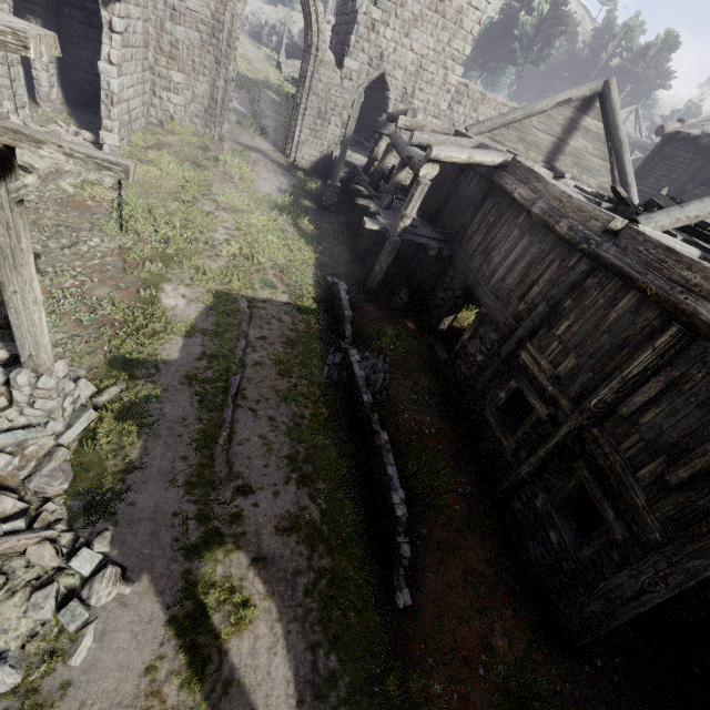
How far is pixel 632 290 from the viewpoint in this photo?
645cm

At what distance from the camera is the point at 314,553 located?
19.8 feet

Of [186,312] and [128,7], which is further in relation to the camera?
[128,7]

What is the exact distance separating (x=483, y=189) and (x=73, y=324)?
11673 millimetres

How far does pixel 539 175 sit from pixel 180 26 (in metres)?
16.5

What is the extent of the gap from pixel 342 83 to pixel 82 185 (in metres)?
13.2

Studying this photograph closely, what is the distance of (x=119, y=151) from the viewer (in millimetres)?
13555

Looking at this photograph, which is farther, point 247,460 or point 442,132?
point 442,132

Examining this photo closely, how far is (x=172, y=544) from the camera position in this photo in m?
5.45

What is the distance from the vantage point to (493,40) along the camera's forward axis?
45000 millimetres

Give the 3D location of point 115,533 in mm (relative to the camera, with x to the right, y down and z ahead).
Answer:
(-3559, 2651, 5285)

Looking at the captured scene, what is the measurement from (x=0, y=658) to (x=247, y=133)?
22.7m

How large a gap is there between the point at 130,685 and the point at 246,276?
9361 mm

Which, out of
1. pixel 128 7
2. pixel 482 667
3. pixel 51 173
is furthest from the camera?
pixel 128 7

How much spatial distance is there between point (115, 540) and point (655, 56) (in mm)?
81862

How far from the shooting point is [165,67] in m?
15.9

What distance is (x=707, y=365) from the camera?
17.3ft

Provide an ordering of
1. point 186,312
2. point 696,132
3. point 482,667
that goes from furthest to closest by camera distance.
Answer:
point 696,132 → point 186,312 → point 482,667

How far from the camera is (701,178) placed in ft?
57.2

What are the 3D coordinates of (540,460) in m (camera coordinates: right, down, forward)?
(3.87, 2.20, 7.39)

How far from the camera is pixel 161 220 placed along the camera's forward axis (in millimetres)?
11086

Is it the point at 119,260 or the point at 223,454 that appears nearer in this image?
the point at 223,454

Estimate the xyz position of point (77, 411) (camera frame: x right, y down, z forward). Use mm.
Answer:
(-4969, 1002, 6348)
